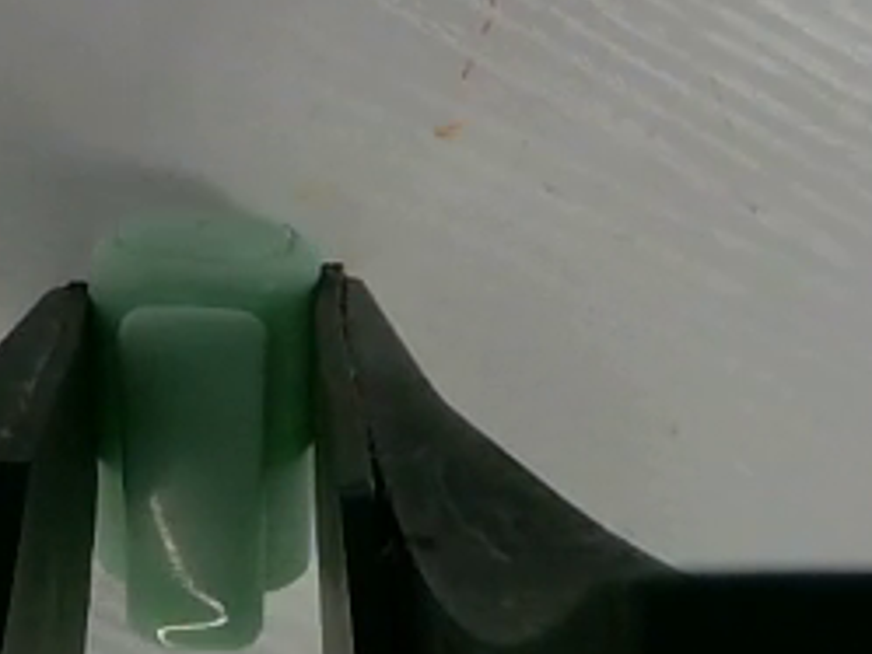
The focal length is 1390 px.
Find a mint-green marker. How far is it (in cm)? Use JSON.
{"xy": [201, 299], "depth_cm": 13.5}
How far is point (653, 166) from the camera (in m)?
0.161
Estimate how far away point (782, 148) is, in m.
0.160
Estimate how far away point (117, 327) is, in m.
0.136
